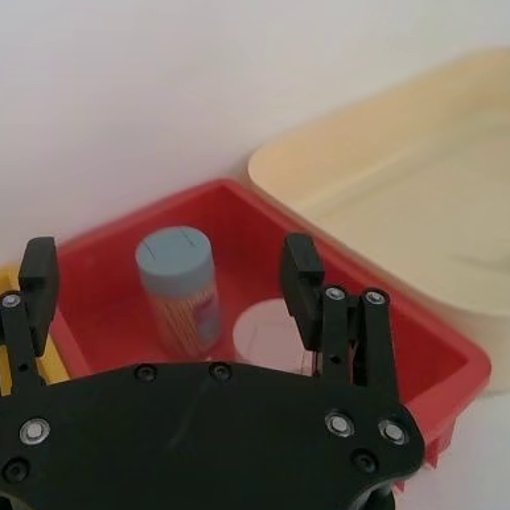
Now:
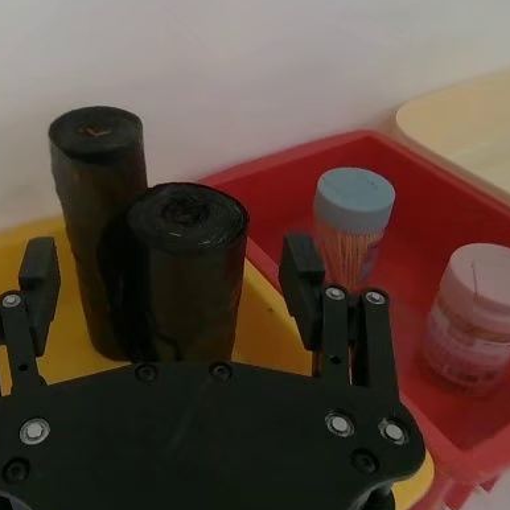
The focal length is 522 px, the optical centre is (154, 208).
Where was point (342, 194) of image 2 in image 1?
[158, 259]
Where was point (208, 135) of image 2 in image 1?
[34, 213]
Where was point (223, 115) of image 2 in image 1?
[45, 192]
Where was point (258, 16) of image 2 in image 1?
[51, 97]
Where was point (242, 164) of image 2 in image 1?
[86, 233]
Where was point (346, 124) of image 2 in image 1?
[200, 177]
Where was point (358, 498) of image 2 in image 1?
on the gripper
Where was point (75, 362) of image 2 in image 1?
out of view
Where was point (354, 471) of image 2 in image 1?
on the gripper
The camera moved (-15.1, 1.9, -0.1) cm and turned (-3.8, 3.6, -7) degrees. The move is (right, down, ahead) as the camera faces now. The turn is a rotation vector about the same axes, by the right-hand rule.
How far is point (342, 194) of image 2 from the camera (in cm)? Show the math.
Match in image 1: (158, 259)
Lens distortion: small
Corrected for the turn = (158, 259) rotated by (3.8, -3.6, 7) degrees = (121, 222)
Disparity in x = 121 - 342 = -221 px
Pixels from centre = 121 - 154 = -33 px
Depth = (focal length * move right - pixels from centre * move ahead) / disparity = (522 * (-15.1) - (-33) * (-0.1)) / (-221) = (-7882.2 - 3.3) / (-221) = -7885.5 / (-221) = 35.7 cm
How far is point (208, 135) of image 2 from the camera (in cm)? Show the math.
Match in image 1: (34, 213)
Lens distortion: small
Corrected for the turn = (34, 213) rotated by (3.8, -3.6, 7) degrees = (1, 161)
Disparity in x = 1 - 208 = -207 px
Pixels from centre = 1 - 154 = -153 px
Depth = (focal length * move right - pixels from centre * move ahead) / disparity = (522 * (-15.1) - (-153) * (-0.1)) / (-207) = (-7882.2 - 15.3) / (-207) = -7897.5 / (-207) = 38.2 cm
